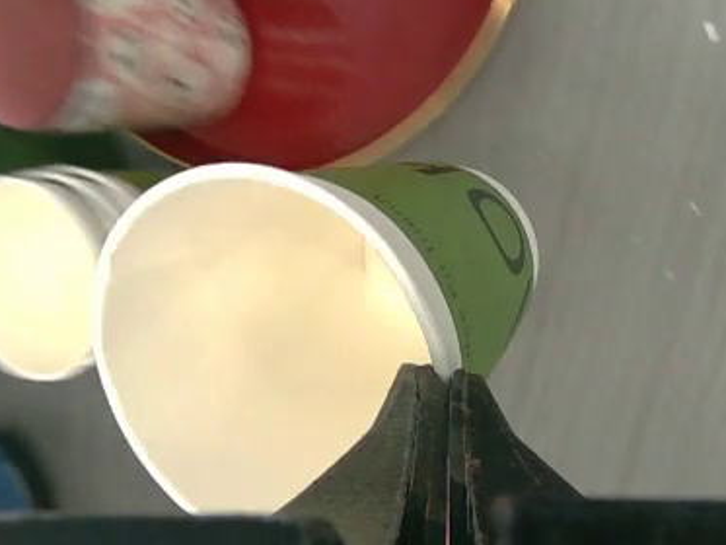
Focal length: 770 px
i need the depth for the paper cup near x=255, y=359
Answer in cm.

20.2

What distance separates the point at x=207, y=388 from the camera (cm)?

19.4

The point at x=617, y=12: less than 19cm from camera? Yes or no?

No.

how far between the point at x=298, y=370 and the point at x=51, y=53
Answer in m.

0.213

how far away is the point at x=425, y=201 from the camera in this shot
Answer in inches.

6.9

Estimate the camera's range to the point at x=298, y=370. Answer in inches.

8.2

